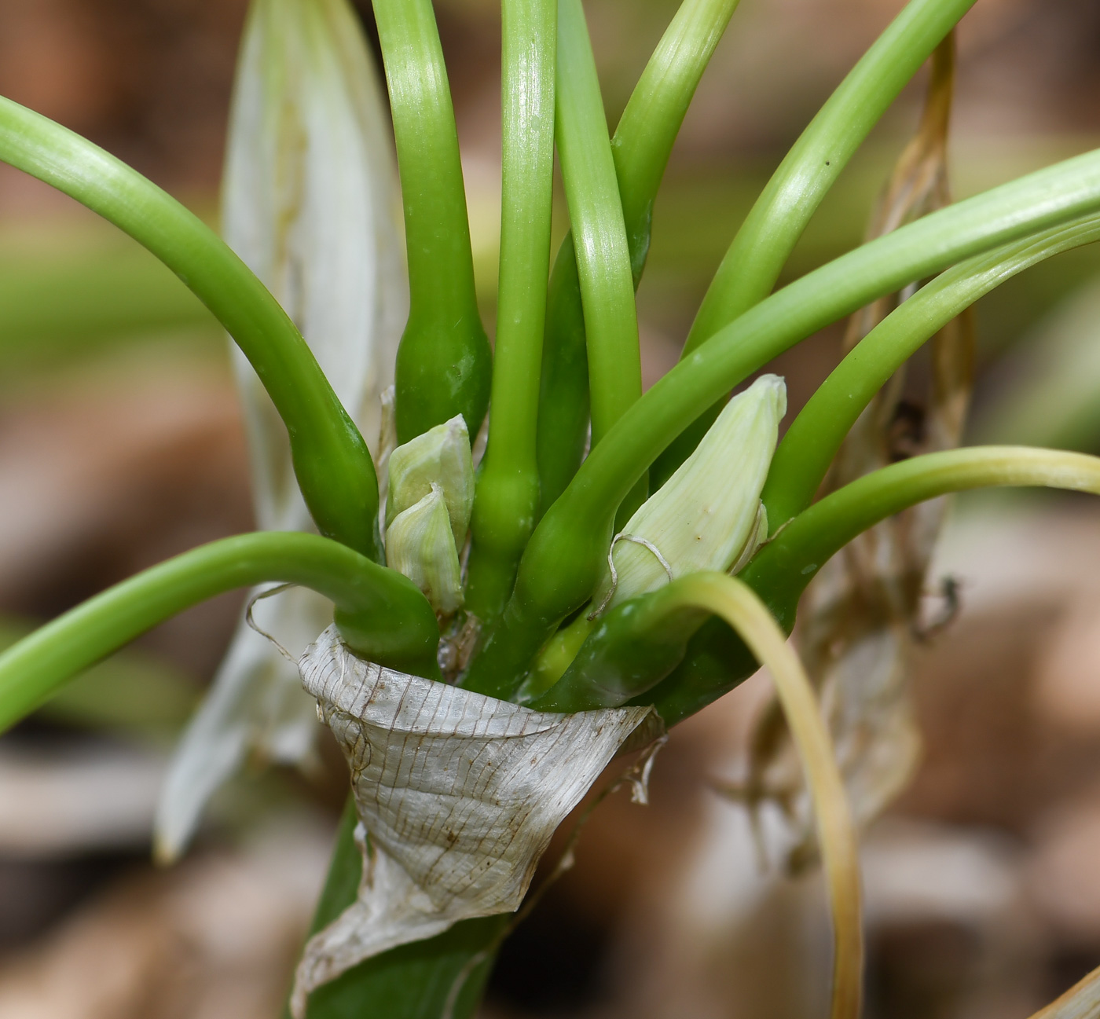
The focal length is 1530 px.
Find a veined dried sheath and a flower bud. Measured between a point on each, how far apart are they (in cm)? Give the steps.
Veined dried sheath: at (443, 799), depth ≈ 15.4 cm
Flower bud: at (703, 503), depth ≈ 14.4 cm
Difference across the image ≈ 3.9 cm
Depth difference = 15.4 - 14.4 = 1.0 cm
Total distance = √(difference across the image² + depth difference²) = √(3.9² + 1.0²) = 4.0 cm
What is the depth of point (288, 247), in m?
0.216
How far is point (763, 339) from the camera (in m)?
0.133
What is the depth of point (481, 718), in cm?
14.9
